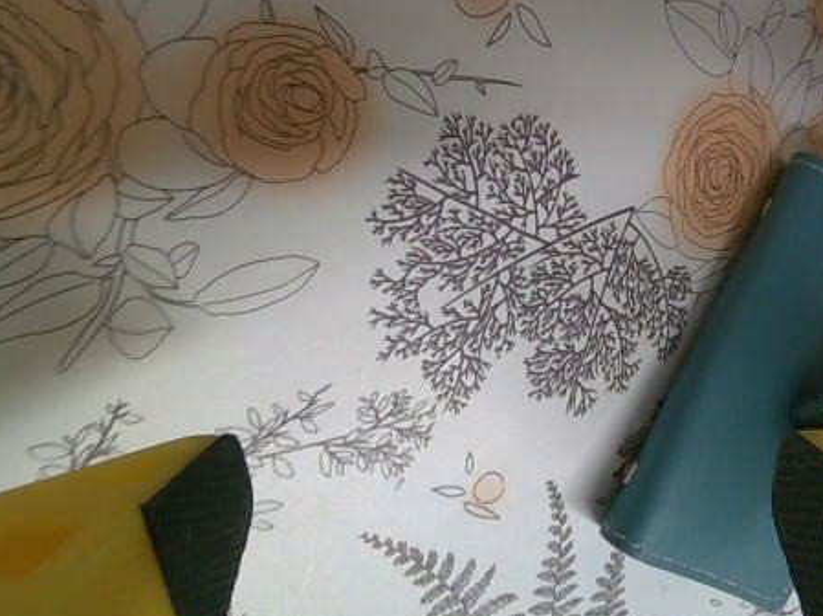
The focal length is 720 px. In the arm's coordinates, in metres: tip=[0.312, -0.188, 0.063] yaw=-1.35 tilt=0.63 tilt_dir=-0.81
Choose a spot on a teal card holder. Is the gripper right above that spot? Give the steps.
Teal card holder: at (816, 308)
Where the gripper would land: (377, 360)
Offset right in the image ≈ 0.113 m
Offset up in the image ≈ -0.006 m (as if seen from straight overhead; perspective puts the point's pixel above the landing spot)
Image right, in the arm's axes = (cos(yaw), sin(yaw)) = (cos(-1.35), sin(-1.35)) = (0.219, -0.976)
Image up, in the arm's axes = (-sin(yaw), cos(yaw)) = (0.976, 0.219)
Move = offset right × image right + offset up × image up = 0.113 × (0.219, -0.976) + (-0.006) × (0.976, 0.219) = (0.019, -0.112) m
Goal = tip + move = (0.312, -0.188) + (0.019, -0.112) = (0.331, -0.300) m
Distance to move = √(0.019² + (-0.112)²) = 0.114 m
Lined up (within 0.02 m)? 0.114 ≥ 0.02, so no
